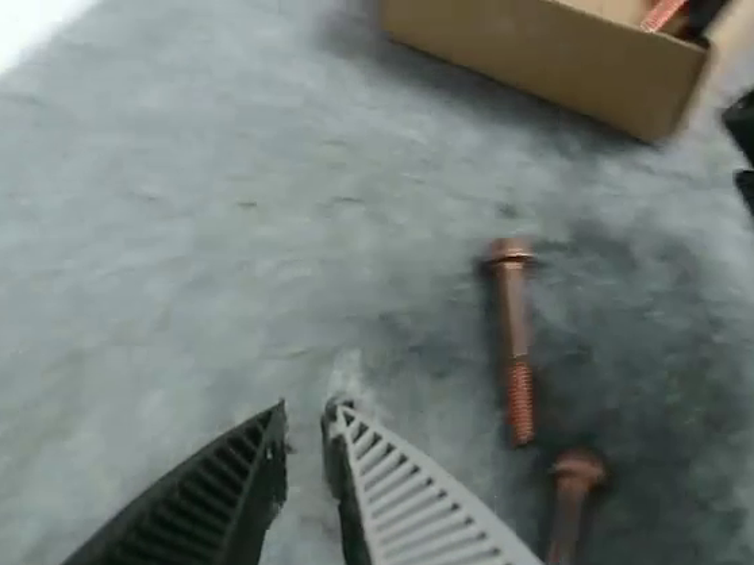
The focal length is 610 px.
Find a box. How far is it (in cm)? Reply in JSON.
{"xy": [581, 54], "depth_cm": 22.6}
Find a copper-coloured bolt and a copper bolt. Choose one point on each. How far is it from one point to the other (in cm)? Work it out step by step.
Copper-coloured bolt: pixel (579, 469), depth ≈ 19.1 cm
Copper bolt: pixel (508, 253), depth ≈ 22.6 cm
Difference in the image plane ≈ 7.3 cm
Depth difference = 22.6 - 19.1 = 3.5 cm
Straight-line distance = √(difference in the image plane² + depth difference²) = √(7.3² + 3.5²) = 8.1 cm
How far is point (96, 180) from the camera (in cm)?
31.2
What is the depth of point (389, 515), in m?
0.097
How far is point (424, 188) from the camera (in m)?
0.254
